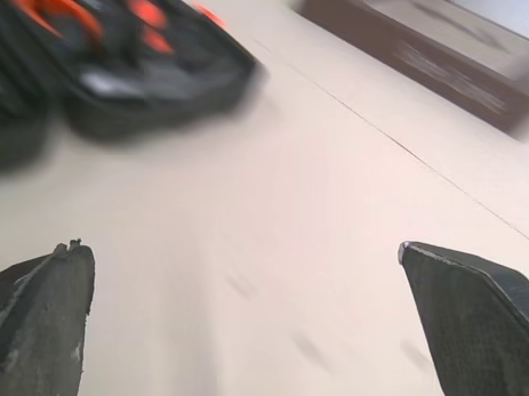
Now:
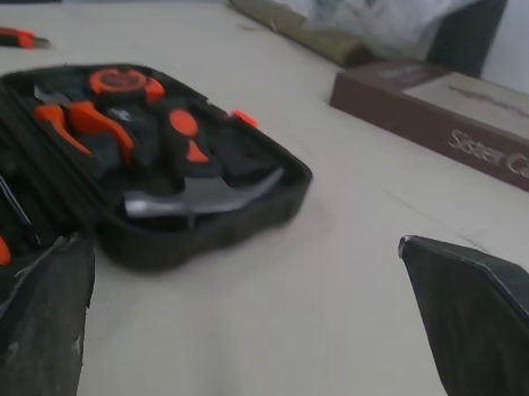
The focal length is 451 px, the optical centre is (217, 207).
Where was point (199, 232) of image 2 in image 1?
[154, 112]
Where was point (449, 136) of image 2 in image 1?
[399, 49]
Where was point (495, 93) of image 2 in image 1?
[456, 14]
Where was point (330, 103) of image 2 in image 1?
[298, 10]
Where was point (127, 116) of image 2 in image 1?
[95, 4]
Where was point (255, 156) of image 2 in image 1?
[210, 48]
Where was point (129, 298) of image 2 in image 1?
[89, 163]
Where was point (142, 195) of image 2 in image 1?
[106, 76]
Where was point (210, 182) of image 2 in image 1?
[169, 70]
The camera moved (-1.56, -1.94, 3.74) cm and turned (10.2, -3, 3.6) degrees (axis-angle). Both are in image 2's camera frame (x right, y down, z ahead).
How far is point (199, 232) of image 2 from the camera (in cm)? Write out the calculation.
In image 1: (154, 112)
Lens distortion: small
Without the rotation = (154, 112) rotated by (-10.2, 3, -3.6) degrees = (176, 197)
Parallax in y = 197 - 232 = -35 px
Pixels from centre = 197 - 207 = -10 px
Depth = (focal length * move down - pixels from centre * move ahead) / parallax = (451 * (-1.94) - (-10) * 3.74) / (-35) = (-874.94 - (-37.4)) / (-35) = -837.54 / (-35) = 23.9 cm
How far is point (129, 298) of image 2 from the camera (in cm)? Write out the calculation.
In image 1: (89, 163)
Lens distortion: small
Without the rotation = (89, 163) rotated by (-10.2, 3, -3.6) degrees = (114, 251)
Parallax in y = 251 - 298 = -47 px
Pixels from centre = 251 - 207 = 44 px
Depth = (focal length * move down - pixels from centre * move ahead) / parallax = (451 * (-1.94) - 44 * 3.74) / (-47) = (-874.94 - 164.56) / (-47) = -1039.5 / (-47) = 22.1 cm
